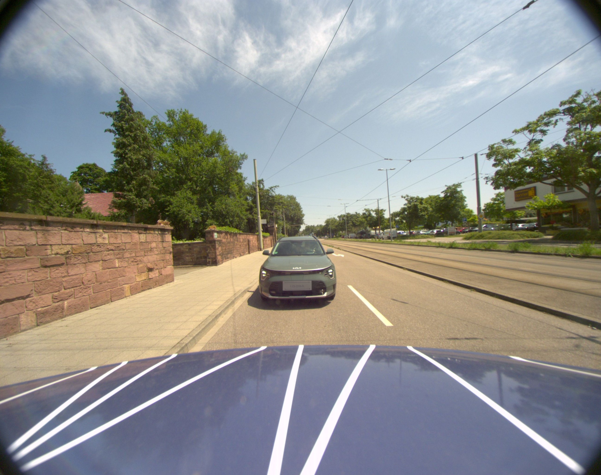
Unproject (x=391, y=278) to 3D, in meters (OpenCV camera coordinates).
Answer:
(3.42, 1.47, 8.08)

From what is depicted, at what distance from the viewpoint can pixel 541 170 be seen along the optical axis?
1731 centimetres

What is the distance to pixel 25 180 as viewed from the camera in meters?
24.9

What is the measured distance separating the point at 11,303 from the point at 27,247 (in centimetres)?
91

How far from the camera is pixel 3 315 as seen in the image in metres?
3.26

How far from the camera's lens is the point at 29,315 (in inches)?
140

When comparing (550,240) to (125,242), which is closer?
(125,242)

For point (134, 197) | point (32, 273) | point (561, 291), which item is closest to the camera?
point (32, 273)

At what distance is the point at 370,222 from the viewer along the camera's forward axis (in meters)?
62.7

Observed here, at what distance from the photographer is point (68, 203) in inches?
745

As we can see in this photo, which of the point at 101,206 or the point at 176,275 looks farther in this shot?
the point at 101,206

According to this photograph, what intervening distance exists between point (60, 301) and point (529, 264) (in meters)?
14.6

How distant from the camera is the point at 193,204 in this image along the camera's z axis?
25433mm

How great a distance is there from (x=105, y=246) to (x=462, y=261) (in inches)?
546

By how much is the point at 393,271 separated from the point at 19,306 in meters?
10.6

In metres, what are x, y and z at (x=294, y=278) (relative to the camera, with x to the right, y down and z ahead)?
(-0.15, 0.80, 4.40)

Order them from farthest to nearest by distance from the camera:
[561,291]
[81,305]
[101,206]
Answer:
[101,206] → [561,291] → [81,305]

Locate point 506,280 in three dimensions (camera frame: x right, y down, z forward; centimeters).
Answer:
(625, 125, 645)

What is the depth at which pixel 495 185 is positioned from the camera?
19.0 m

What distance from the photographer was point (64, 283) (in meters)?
4.12

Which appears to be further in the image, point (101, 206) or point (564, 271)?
point (101, 206)

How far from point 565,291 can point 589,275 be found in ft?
8.89

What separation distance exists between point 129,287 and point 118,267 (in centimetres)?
64
